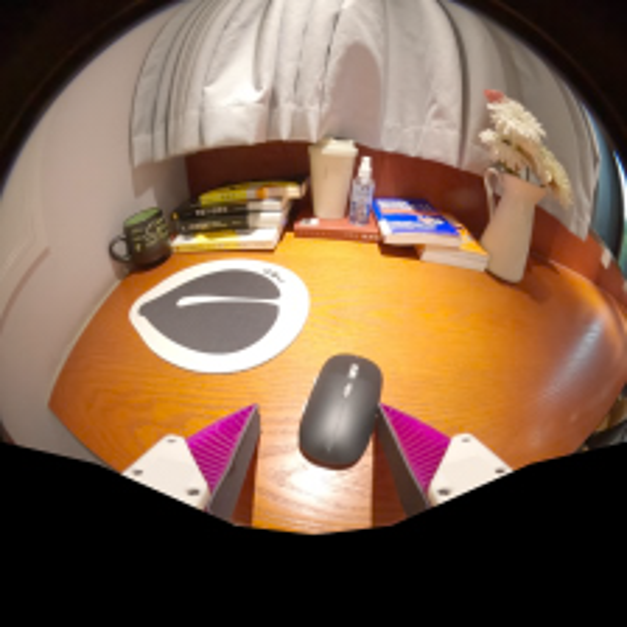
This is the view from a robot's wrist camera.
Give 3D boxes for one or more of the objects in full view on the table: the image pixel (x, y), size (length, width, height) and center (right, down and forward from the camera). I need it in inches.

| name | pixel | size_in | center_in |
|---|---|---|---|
| black computer mouse | [340, 412] | [3.3, 2.1, 1.9] | [0.8, 3.2, 7.2] |

